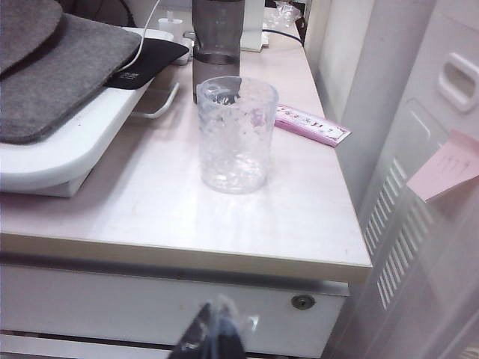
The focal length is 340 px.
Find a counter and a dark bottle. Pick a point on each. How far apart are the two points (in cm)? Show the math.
Counter: at (173, 225), depth ≈ 31.5 cm
Dark bottle: at (218, 34), depth ≈ 47.4 cm
Offset across the image ≈ 24.7 cm
Depth offset = 47.4 - 31.5 = 15.9 cm
Distance = √(offset across the image² + depth offset²) = √(24.7² + 15.9²) = 29.4 cm
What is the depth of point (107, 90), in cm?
40.9
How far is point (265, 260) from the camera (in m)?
0.304
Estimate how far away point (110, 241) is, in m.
0.298
